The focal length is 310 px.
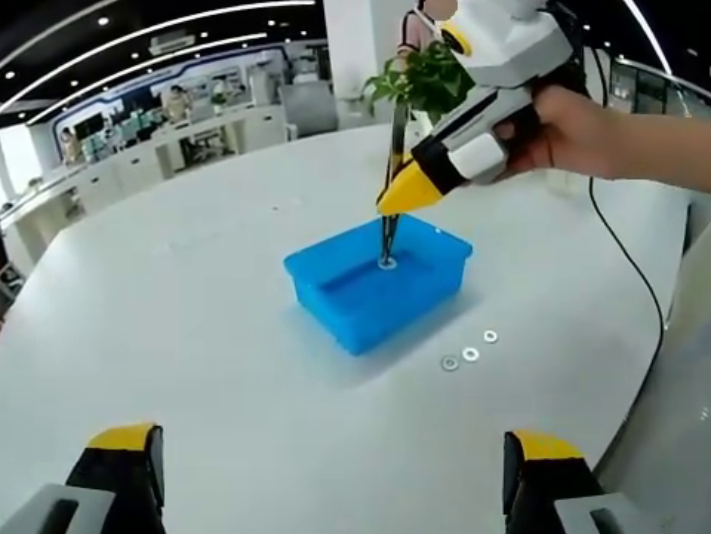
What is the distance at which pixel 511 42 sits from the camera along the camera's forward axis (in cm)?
12.9

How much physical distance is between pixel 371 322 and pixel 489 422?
0.133 metres

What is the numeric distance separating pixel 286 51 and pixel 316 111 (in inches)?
145.24

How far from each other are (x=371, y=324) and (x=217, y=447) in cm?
17.0

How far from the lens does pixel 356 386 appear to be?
0.834 ft

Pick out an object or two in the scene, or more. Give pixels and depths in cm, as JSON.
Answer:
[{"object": "washers", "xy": [470, 353], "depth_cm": 27.2}, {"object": "container", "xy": [356, 315], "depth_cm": 25.1}]

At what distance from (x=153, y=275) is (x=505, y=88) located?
0.506 metres

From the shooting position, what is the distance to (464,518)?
0.152 metres

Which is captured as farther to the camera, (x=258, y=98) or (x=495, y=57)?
(x=258, y=98)

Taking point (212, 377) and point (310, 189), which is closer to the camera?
point (212, 377)

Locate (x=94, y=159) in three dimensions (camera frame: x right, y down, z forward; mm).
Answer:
(-3762, -1636, 3171)

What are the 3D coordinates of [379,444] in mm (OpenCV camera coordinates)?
(20, 133, 209)

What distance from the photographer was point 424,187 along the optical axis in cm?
20.0

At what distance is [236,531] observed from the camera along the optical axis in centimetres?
14.8

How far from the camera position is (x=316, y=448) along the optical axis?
20.8 centimetres

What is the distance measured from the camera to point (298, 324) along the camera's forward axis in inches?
12.63

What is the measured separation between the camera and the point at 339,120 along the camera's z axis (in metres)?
2.549

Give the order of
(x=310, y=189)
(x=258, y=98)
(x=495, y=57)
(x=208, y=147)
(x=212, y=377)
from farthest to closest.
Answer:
1. (x=208, y=147)
2. (x=258, y=98)
3. (x=310, y=189)
4. (x=212, y=377)
5. (x=495, y=57)
